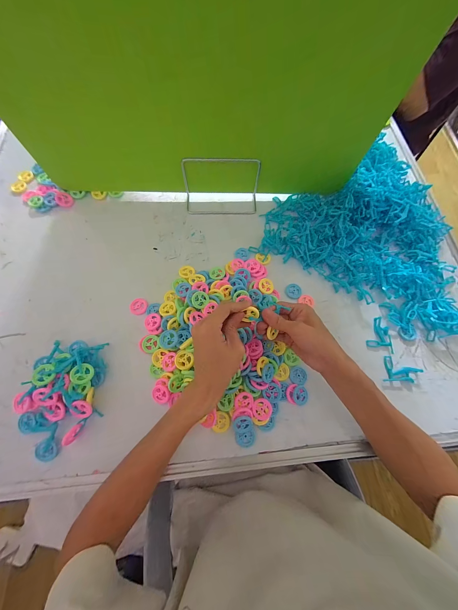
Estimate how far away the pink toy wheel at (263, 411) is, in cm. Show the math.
Opposite edges: (262, 398), (262, 422)
Real size ~ 3.7 cm
Size in pixels = 422 - 398 = 24 px
Focal length ~ 220 px
Depth = focal length * real size / size in pixels = 220 * 3.7 / 24 = 33.9 cm
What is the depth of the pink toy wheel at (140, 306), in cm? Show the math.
Opposite edges: (129, 306), (148, 306)
Real size ~ 3.4 cm
Size in pixels = 148 - 129 = 19 px
Depth = focal length * real size / size in pixels = 220 * 3.4 / 19 = 39.4 cm
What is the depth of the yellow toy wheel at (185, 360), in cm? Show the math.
Opposite edges: (184, 350), (184, 370)
Real size ~ 3.1 cm
Size in pixels = 370 - 350 = 20 px
Depth = focal length * real size / size in pixels = 220 * 3.1 / 20 = 34.1 cm
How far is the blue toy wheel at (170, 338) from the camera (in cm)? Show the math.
Opposite edges: (169, 329), (169, 350)
Real size ~ 3.3 cm
Size in pixels = 350 - 329 = 21 px
Depth = focal length * real size / size in pixels = 220 * 3.3 / 21 = 34.6 cm
